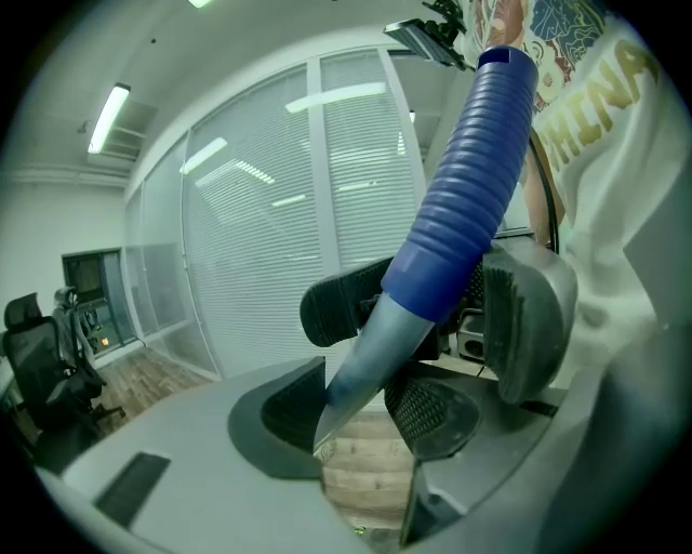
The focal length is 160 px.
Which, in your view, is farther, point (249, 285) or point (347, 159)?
point (249, 285)

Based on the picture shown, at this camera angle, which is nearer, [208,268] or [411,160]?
[411,160]

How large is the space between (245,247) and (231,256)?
14.9 cm

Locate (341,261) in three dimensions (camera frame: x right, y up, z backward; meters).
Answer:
(-0.050, 0.074, -0.828)

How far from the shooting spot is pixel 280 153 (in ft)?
2.544

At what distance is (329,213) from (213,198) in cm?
91.5

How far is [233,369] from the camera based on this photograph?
115.6 centimetres

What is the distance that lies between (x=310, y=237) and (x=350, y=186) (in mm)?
332

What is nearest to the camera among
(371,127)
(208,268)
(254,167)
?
(371,127)

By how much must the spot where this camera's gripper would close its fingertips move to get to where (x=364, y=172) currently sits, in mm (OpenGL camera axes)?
(62, 569, -623)

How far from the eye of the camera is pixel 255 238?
0.889 m

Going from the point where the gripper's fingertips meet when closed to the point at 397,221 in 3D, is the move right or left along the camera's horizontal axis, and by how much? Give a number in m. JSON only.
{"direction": "right", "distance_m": 0.217}

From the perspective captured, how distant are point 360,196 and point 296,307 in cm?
70.5

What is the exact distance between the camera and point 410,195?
72.0 centimetres

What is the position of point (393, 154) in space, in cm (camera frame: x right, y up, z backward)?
(21.1, 61.1, -69.3)

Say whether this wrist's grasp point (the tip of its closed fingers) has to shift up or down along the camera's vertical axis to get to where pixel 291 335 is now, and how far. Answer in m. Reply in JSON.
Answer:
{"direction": "down", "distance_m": 0.328}

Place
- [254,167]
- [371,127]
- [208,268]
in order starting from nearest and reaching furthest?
[371,127] < [254,167] < [208,268]

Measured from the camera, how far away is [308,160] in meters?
0.760

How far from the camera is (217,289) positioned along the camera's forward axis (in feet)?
3.331

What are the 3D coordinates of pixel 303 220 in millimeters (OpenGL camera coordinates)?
(-253, 296, -822)

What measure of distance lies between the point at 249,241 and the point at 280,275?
0.994ft

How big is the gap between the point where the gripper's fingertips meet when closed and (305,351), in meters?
1.002

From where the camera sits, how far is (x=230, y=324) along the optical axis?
3.443 ft

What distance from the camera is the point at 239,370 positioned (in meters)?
1.139

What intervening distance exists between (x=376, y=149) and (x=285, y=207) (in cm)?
56.8

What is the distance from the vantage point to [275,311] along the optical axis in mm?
949

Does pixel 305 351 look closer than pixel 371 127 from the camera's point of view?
No
